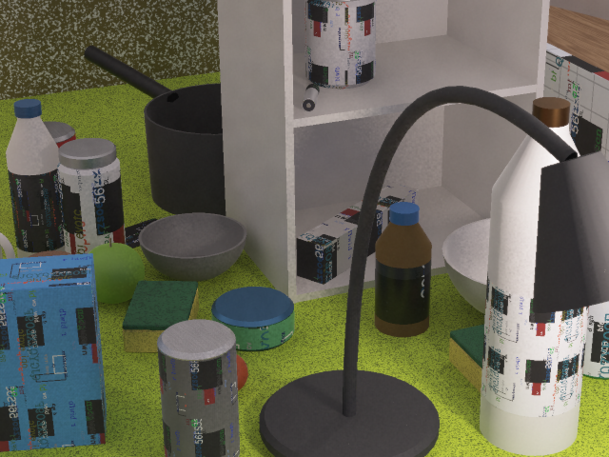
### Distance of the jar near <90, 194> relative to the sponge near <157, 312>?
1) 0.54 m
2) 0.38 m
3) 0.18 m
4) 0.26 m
3) 0.18 m

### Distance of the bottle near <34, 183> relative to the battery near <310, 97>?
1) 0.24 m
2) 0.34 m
2) 0.34 m

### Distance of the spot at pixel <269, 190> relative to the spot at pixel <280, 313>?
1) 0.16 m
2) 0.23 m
1) 0.16 m

